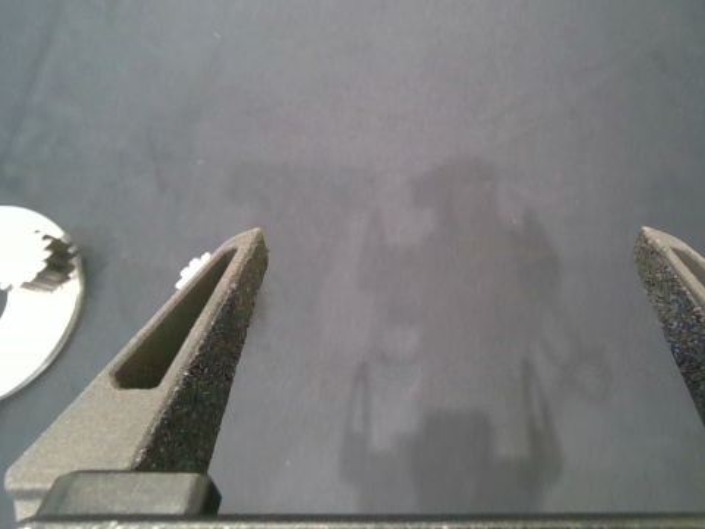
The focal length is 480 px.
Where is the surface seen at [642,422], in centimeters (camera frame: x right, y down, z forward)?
(17.5, 9.6, 26.8)

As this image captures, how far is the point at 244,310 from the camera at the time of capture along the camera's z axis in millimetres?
114

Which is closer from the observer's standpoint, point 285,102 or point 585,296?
point 585,296

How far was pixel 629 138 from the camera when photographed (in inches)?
12.56

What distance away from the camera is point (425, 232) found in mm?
322

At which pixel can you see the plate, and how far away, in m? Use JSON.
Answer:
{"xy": [38, 331], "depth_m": 0.336}

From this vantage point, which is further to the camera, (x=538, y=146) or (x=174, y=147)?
(x=174, y=147)

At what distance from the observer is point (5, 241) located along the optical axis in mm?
329

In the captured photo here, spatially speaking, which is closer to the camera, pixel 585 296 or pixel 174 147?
pixel 585 296

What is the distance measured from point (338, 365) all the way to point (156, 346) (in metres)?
0.223

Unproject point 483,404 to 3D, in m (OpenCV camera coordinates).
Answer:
(0.081, 0.087, 0.286)

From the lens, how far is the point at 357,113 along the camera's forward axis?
356mm

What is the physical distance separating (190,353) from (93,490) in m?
0.026

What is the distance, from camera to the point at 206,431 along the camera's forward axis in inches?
3.60

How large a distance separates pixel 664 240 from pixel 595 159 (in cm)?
24.3

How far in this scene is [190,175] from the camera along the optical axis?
36.2 cm

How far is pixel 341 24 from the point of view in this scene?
382mm

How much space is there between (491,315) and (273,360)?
0.143m
